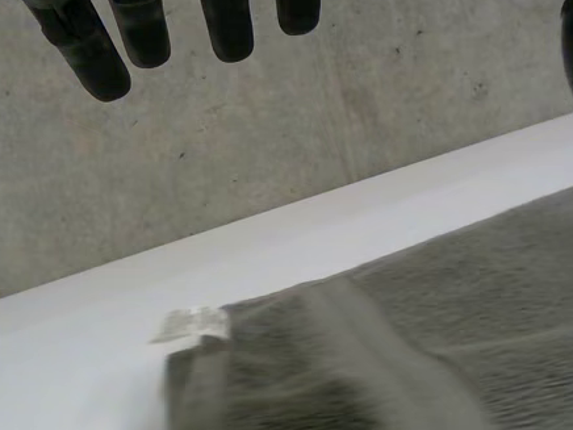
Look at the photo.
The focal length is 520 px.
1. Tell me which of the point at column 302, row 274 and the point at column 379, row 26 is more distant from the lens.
The point at column 379, row 26.
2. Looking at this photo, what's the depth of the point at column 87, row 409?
32.5 centimeters.
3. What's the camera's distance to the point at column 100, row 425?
30.5 centimeters.
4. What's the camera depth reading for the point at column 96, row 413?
31.8 centimeters.
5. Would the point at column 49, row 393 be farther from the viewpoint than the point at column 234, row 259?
No.
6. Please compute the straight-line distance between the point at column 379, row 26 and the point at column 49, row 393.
55.8 centimeters.
